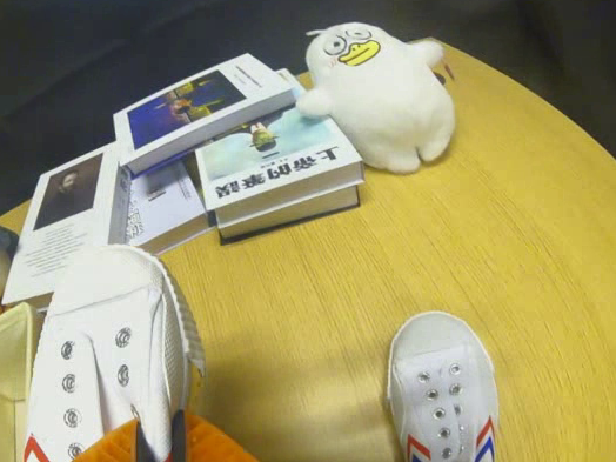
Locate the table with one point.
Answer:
(549, 232)

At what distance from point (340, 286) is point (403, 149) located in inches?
7.45

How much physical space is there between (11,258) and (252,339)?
378 mm

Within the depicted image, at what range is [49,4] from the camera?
44.4 cm

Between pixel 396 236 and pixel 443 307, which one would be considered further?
pixel 396 236

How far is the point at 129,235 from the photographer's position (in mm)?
437

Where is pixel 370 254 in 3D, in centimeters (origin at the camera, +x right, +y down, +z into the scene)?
(6.6, 2.6, 39.7)

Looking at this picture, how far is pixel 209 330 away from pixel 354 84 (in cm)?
33.7

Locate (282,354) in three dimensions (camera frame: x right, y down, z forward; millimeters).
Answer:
(-18, 129, 343)

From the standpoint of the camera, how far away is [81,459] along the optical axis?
0.081 m

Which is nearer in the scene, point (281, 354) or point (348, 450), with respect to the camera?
point (348, 450)

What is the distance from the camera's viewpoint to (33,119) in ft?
1.902

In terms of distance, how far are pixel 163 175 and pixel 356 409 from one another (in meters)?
0.410

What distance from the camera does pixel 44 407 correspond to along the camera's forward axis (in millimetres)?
111

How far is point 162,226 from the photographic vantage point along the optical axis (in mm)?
435

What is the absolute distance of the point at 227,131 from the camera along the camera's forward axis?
0.456 metres

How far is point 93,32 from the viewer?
0.522 metres

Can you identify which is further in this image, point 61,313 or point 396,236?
point 396,236
